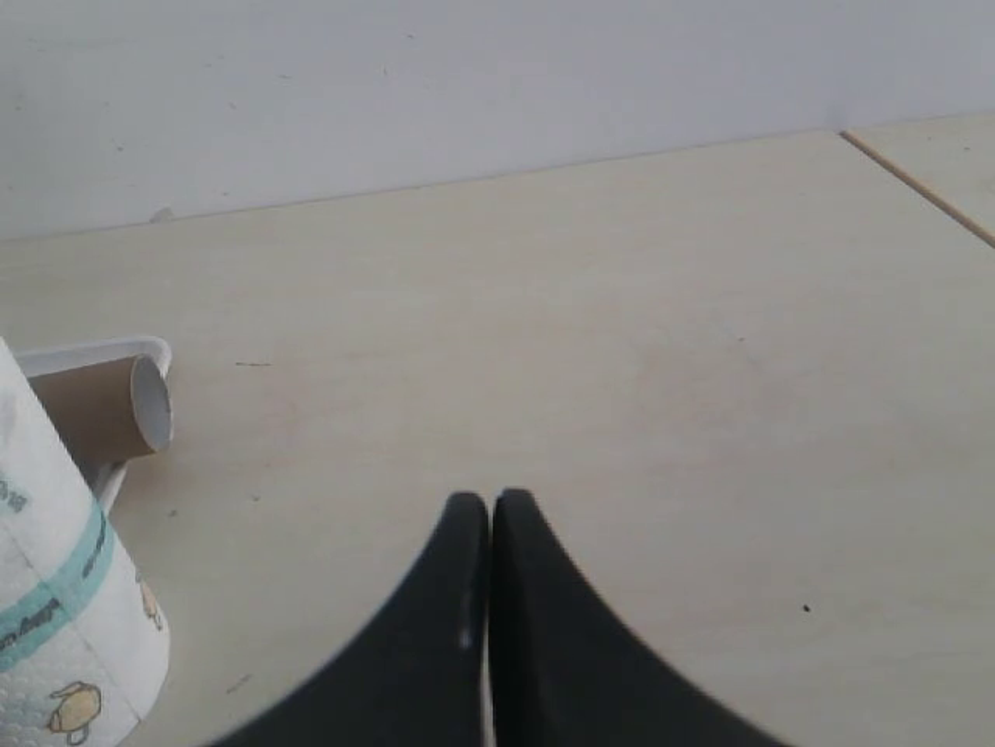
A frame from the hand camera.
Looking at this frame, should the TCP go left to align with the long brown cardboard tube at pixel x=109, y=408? Yes.
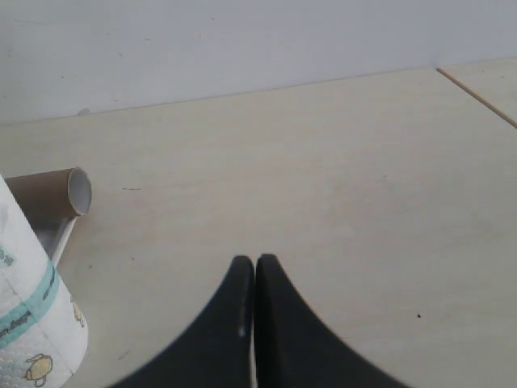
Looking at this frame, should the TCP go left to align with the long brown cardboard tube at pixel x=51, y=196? Yes.
